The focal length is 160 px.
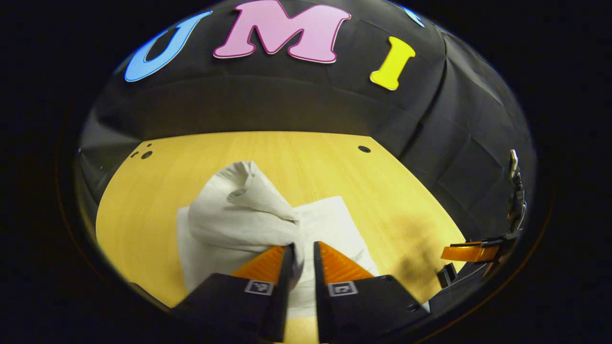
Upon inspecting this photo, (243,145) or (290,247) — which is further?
(243,145)

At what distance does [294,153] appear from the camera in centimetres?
44.3

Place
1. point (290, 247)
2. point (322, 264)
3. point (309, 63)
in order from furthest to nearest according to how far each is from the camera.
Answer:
point (309, 63) > point (290, 247) > point (322, 264)

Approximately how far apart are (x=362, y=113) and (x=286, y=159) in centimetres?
36.2

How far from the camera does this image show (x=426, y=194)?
37.2 cm

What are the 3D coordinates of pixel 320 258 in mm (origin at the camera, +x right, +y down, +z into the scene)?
(12, 75, 104)

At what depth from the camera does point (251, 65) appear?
27.7 cm

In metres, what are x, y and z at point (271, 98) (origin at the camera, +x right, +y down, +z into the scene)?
(-0.102, -0.258, 0.396)

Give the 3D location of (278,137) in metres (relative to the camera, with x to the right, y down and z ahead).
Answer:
(-0.093, -0.144, 0.501)

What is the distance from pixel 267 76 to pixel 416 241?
58.1cm

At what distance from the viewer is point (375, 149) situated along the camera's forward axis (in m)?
0.567

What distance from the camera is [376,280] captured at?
0.060m

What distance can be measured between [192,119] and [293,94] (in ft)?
1.121

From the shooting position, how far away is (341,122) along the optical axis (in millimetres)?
543

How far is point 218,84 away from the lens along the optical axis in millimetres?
296

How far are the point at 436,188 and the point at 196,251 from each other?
90.6 centimetres

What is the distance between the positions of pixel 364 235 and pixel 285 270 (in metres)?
0.207

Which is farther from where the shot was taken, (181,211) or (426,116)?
(426,116)

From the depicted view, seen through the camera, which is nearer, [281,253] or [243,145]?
[281,253]

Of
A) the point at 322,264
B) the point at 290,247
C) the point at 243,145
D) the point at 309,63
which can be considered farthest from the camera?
the point at 243,145

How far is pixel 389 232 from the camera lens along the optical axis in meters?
0.251

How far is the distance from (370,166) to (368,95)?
0.963ft

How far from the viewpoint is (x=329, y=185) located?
35.7 cm
